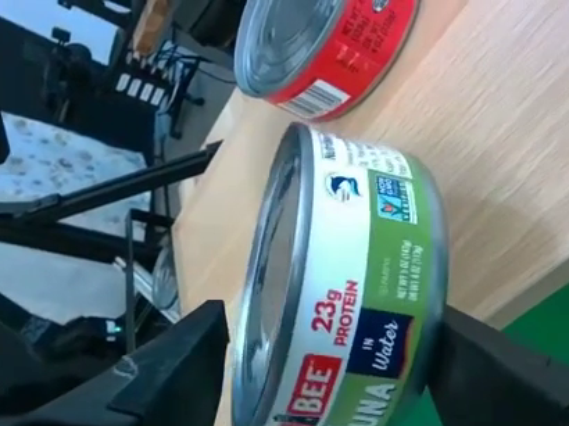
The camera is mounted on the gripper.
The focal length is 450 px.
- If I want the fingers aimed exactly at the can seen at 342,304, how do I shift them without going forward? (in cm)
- 0.0 cm to the right / 1.4 cm up
